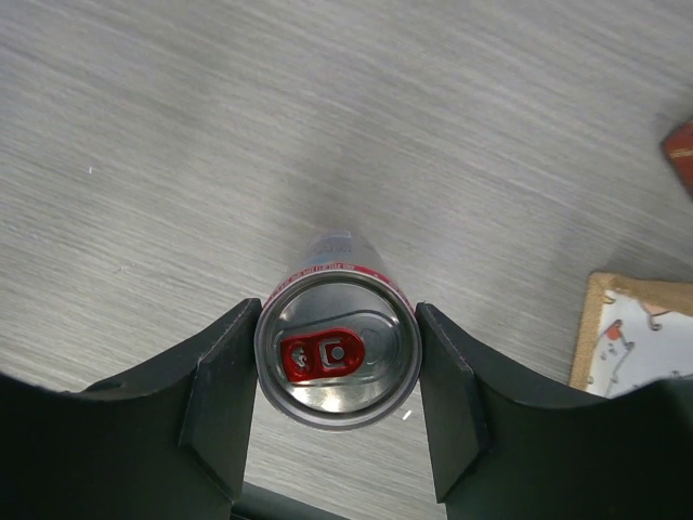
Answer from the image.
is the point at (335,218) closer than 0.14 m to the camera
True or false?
false

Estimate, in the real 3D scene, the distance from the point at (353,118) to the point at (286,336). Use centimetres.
20.2 cm

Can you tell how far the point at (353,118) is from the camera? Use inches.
11.4 in

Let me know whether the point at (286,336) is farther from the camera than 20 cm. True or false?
false

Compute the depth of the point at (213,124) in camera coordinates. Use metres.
0.286 m

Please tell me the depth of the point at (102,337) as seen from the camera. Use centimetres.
30.1 cm

